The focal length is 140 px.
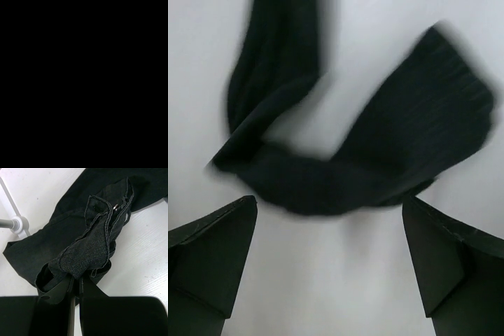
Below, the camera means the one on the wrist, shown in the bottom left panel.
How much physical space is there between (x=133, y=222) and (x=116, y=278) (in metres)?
0.15

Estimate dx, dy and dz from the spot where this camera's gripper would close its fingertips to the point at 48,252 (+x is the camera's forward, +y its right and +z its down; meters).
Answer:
(0.241, -0.095, -0.019)

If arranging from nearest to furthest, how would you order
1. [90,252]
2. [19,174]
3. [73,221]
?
[90,252] < [73,221] < [19,174]

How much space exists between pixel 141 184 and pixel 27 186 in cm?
34.2

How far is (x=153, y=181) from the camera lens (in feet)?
0.93

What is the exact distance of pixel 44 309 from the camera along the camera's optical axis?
39 mm

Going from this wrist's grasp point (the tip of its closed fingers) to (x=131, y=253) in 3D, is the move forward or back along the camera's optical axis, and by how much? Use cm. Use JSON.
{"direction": "forward", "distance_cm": 21.8}

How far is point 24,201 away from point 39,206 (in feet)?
0.19

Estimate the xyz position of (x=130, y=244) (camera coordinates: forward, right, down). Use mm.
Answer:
(366, 123, -19)

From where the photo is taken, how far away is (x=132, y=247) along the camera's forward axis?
36.5cm

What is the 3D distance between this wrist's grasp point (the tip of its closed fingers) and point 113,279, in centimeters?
25.8

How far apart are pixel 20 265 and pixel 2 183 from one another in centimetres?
28.5

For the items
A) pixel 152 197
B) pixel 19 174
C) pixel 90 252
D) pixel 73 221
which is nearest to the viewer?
pixel 90 252

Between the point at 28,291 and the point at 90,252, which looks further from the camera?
the point at 28,291

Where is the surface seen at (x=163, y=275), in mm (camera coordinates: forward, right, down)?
(349, 204, 59)

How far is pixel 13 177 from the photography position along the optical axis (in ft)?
1.47

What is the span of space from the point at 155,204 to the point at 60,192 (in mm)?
262

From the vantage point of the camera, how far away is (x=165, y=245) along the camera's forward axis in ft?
1.13

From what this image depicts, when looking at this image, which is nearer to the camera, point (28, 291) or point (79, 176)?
point (79, 176)

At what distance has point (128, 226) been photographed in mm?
365

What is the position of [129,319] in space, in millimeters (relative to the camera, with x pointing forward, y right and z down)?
(30, 10, 15)

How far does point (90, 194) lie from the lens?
1.195 feet

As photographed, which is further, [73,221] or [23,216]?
[23,216]

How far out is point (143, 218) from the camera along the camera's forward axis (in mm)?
353

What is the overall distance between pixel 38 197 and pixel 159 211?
34.7 cm

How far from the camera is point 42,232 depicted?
0.39 metres

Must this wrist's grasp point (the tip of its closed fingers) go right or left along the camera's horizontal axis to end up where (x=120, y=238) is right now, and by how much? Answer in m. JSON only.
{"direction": "right", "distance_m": 0.103}
